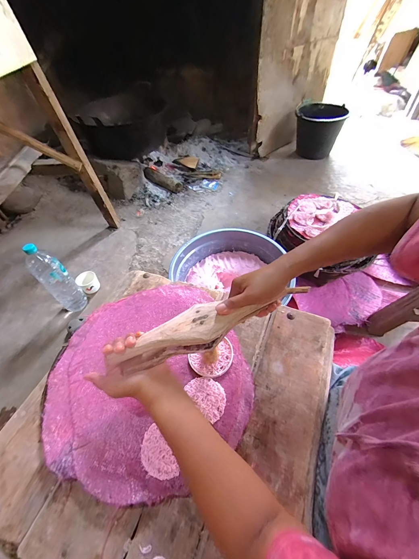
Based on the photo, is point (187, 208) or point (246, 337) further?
point (187, 208)

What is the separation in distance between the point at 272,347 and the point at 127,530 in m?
0.362

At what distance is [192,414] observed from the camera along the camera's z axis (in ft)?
1.141

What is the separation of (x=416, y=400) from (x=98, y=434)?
0.441 meters

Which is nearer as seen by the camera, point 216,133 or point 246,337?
point 246,337

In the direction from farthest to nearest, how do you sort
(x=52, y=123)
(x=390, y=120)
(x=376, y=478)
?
(x=390, y=120), (x=52, y=123), (x=376, y=478)

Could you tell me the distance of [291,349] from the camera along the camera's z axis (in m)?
0.497

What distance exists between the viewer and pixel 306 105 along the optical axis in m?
1.560

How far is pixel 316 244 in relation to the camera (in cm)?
37.1

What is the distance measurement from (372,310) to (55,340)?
114.4 cm

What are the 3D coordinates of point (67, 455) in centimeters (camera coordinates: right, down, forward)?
(-22.2, 27.4, 37.7)

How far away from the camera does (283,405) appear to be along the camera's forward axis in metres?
0.432

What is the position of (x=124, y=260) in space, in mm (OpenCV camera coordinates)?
(-400, -90, 1136)

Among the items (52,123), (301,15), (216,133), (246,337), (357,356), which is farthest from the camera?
(216,133)

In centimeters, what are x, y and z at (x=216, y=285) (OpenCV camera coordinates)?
(2.6, 2.3, 89.3)

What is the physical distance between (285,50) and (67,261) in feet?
5.088

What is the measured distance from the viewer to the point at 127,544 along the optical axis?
334 mm

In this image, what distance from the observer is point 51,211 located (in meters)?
1.423

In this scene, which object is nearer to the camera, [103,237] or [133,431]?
[133,431]

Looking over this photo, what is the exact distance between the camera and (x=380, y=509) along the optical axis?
0.647 ft

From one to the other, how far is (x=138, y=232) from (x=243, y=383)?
103.1cm

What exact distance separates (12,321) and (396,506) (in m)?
1.201

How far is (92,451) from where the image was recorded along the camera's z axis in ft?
1.260
